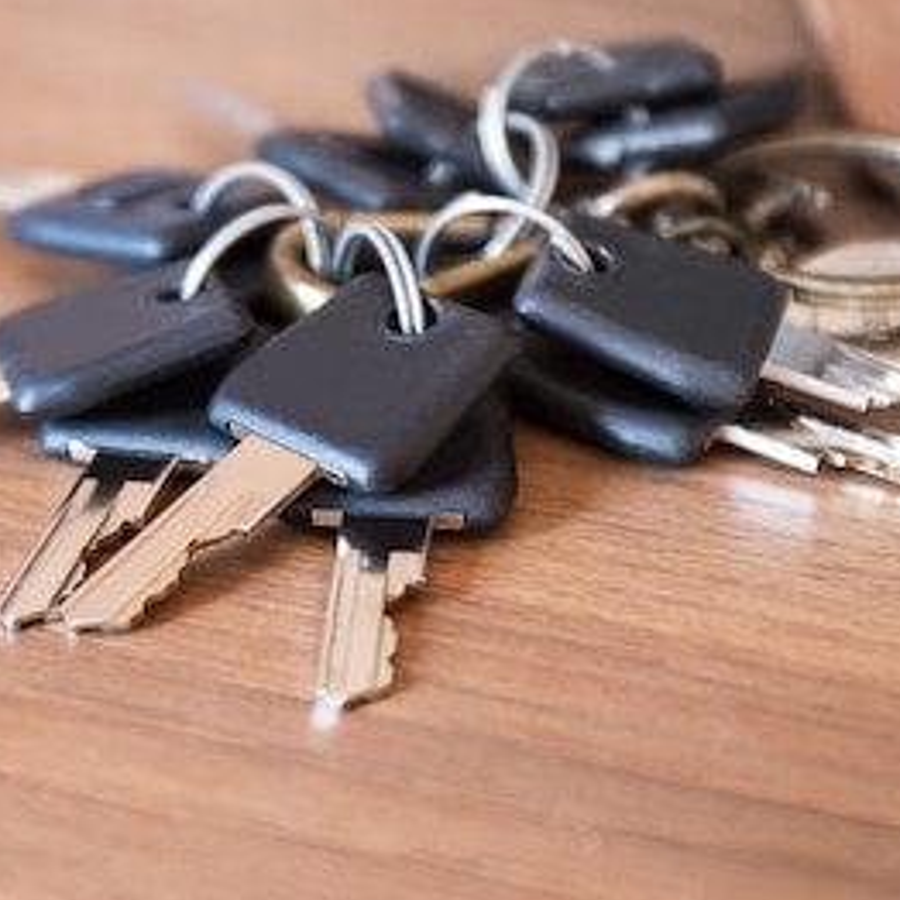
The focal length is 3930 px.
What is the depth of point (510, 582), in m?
0.374
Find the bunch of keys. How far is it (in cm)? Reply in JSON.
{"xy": [424, 369], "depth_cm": 37.3}
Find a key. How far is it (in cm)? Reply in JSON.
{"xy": [733, 334], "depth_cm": 38.1}
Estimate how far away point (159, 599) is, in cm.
37.1
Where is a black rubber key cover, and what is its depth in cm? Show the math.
Location: (365, 386)
Endpoints: (211, 417), (516, 352)
Size in pixels = sqrt((516 - 211)^2 + (417 - 352)^2) = 312 px
Physical size ≈ 3.0 cm
Depth = focal length * physical size / size in pixels = 3930 * 3.0 / 312 = 37.8 cm
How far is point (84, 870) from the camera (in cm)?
34.3
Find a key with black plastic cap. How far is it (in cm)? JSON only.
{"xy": [42, 362], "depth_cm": 38.5}
